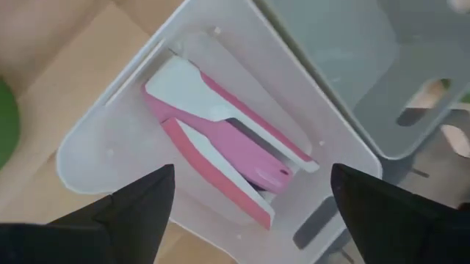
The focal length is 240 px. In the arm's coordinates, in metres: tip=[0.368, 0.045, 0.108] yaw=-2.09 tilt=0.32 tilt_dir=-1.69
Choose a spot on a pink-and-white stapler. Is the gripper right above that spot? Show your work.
Pink-and-white stapler: pixel (228, 147)
Going straight down, the gripper lands at: (216, 133)
Offset right in the picture ~ 0.011 m
Offset up in the picture ~ -0.012 m
Picture right, in the arm's axes = (cos(yaw), sin(yaw)) = (cos(-2.09), sin(-2.09)) = (-0.496, -0.868)
Picture up, in the arm's axes = (-sin(yaw), cos(yaw)) = (0.868, -0.496)
Move = offset right * picture right + offset up * picture up = 0.011 * (-0.496, -0.868) + (-0.012) * (0.868, -0.496) = (-0.016, -0.004) m
Goal = tip + move = (0.368, 0.045) + (-0.016, -0.004) = (0.352, 0.041) m
Distance to move = sqrt((-0.016)**2 + (-0.004)**2) = 0.016 m
Lined up (within 0.02 m)? 0.016 < 0.02, so yes
